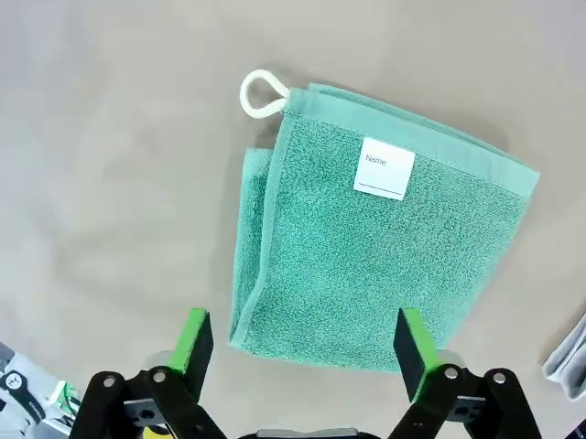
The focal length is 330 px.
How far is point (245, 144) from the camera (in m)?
0.211
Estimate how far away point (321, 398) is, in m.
0.302
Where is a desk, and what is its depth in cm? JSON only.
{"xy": [120, 165], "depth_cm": 22.3}
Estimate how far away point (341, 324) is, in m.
0.228
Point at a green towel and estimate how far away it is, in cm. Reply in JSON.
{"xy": [385, 248], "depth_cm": 20.6}
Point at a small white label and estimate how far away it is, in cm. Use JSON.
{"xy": [384, 168], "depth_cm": 18.8}
